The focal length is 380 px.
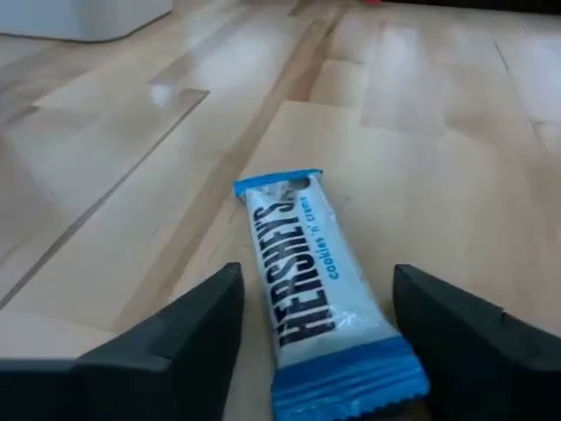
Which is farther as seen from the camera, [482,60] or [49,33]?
[49,33]

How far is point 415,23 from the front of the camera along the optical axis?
31.9cm

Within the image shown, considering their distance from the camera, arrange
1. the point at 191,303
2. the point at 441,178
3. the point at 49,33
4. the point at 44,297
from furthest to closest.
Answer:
the point at 49,33 > the point at 441,178 > the point at 44,297 > the point at 191,303

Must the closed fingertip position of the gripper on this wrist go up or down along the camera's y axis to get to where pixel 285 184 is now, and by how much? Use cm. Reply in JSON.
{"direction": "up", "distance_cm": 2.9}

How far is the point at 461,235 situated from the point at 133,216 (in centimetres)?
11.1

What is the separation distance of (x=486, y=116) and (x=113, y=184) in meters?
0.181

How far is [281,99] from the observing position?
0.663 ft

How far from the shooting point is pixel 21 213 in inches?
5.14

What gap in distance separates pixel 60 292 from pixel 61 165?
0.068 meters

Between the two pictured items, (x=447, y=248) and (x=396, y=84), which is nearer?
(x=447, y=248)

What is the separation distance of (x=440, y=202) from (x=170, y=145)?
0.113 m

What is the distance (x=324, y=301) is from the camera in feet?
0.295

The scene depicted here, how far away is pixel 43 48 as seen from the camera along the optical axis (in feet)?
0.836

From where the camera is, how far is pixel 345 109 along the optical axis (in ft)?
0.640

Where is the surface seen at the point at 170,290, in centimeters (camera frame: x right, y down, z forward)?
(-3.1, 2.3, 10.7)

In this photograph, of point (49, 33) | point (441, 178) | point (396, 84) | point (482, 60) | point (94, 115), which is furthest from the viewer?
point (49, 33)

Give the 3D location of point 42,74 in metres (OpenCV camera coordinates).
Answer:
(-0.139, -0.080, 0.222)

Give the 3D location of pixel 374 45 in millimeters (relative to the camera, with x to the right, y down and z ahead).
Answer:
(69, -120, 275)

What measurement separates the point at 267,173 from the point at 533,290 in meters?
0.098

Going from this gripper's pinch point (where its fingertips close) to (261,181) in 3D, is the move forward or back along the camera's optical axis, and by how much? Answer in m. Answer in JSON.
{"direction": "forward", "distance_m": 0.028}

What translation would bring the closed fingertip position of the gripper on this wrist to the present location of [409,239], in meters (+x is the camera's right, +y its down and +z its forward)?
(0.031, -0.011, 0.016)

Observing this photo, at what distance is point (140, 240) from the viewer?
0.400 feet

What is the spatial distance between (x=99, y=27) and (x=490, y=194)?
0.929 ft

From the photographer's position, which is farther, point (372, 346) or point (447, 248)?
point (447, 248)

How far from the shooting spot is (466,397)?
7.0cm

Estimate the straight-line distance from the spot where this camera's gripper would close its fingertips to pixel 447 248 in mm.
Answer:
45

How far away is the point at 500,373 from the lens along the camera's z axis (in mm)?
60
